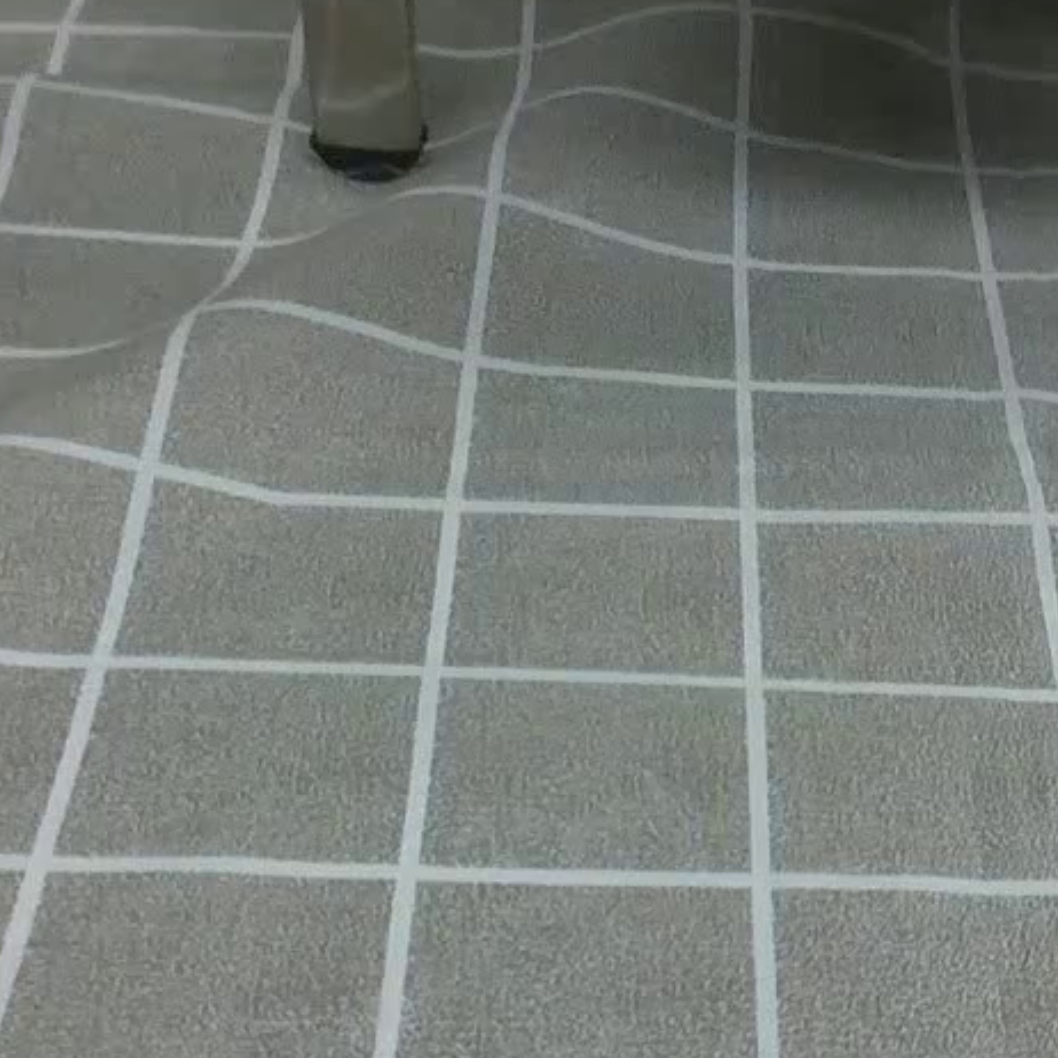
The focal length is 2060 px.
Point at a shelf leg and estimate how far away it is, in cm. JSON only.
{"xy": [358, 33], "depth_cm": 38.7}
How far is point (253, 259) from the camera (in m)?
0.383
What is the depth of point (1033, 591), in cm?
33.2
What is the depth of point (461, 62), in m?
0.437
